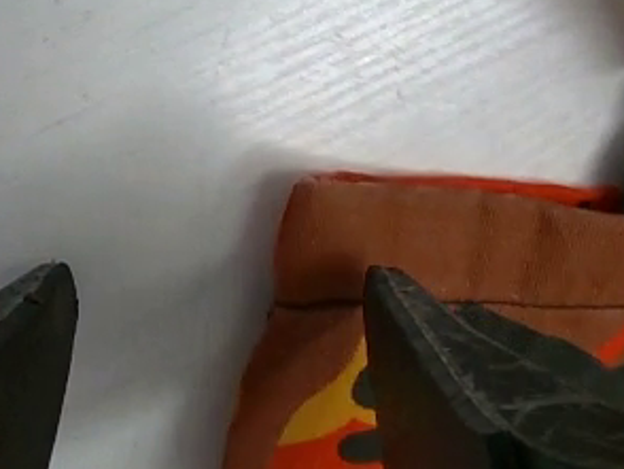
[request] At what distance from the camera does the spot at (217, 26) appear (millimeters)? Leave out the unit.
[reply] 143
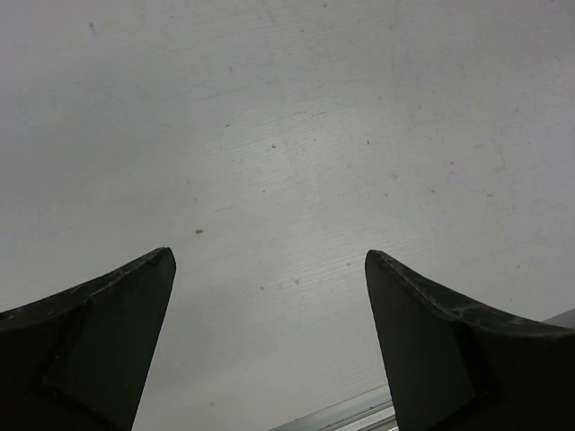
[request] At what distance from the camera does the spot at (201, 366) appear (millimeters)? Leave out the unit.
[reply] 331
